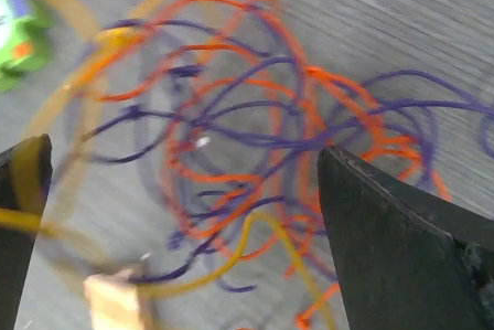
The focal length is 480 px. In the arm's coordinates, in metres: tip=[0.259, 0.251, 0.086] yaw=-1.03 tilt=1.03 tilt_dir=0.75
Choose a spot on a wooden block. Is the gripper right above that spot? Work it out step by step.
Wooden block: pixel (121, 313)
Spot straight below the gripper: (236, 154)
Gap right in the picture ≈ -0.050 m
Gap up in the picture ≈ -0.072 m
Picture right, in the arm's axes = (cos(yaw), sin(yaw)) = (cos(-1.03), sin(-1.03)) = (0.515, -0.857)
Picture up, in the arm's axes = (-sin(yaw), cos(yaw)) = (0.857, 0.515)
Move = gap right * picture right + gap up * picture up = -0.050 * (0.515, -0.857) + (-0.072) * (0.857, 0.515) = (-0.087, 0.006) m
New position = tip + move = (0.259, 0.251) + (-0.087, 0.006) = (0.172, 0.257) m
Distance to move = sqrt((-0.087)^2 + 0.006^2) = 0.087 m
Lined up (within 0.02 m)? 0.087 >= 0.02, so no
